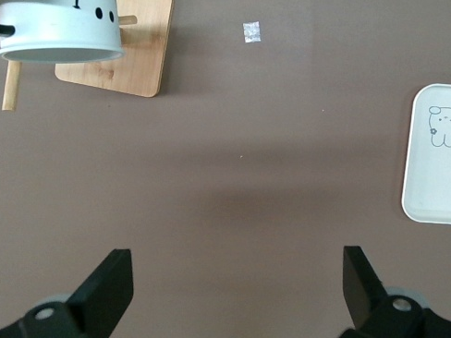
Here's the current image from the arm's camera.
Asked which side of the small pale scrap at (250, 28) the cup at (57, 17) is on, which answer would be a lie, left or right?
right
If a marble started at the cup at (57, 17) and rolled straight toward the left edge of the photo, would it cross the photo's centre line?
no
